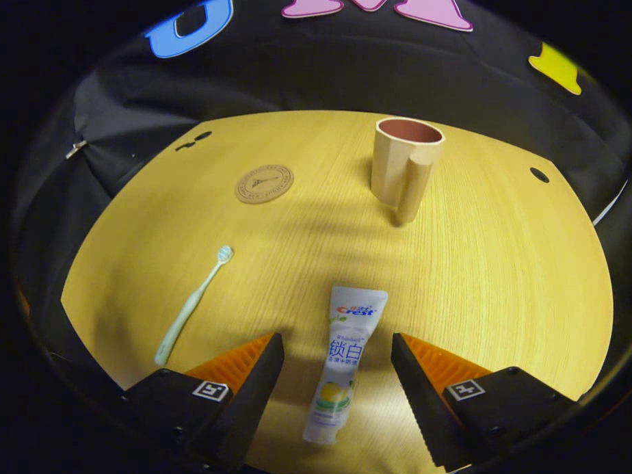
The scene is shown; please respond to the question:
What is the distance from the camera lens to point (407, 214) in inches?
8.75

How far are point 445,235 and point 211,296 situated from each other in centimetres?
28.3

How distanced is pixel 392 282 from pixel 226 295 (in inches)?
6.88

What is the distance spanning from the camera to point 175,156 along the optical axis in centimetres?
45.5

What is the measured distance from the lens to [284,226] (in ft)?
0.87

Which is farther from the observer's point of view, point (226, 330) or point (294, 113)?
point (294, 113)

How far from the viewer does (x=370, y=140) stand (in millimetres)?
373

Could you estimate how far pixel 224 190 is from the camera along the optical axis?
1.071 ft

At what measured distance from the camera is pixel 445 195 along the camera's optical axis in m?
0.27

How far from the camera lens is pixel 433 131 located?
0.688 feet

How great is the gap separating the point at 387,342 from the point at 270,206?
0.23m

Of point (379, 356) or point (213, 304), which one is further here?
point (213, 304)

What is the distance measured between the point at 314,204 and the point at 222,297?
170 mm

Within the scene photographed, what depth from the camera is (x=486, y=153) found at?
1.086 feet

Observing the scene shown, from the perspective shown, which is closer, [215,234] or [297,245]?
[297,245]

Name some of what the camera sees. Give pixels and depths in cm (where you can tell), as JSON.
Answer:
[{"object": "desk", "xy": [513, 276], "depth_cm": 17.9}, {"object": "cup", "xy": [407, 163]}, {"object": "toothpaste", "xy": [342, 362]}, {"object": "toothbrush", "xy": [193, 305], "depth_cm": 20.8}, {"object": "coaster", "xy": [264, 183], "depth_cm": 32.0}]

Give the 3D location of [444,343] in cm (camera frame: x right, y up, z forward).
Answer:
(11.8, -11.3, 15.6)

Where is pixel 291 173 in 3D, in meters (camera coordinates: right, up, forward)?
(-0.039, 0.112, 0.327)
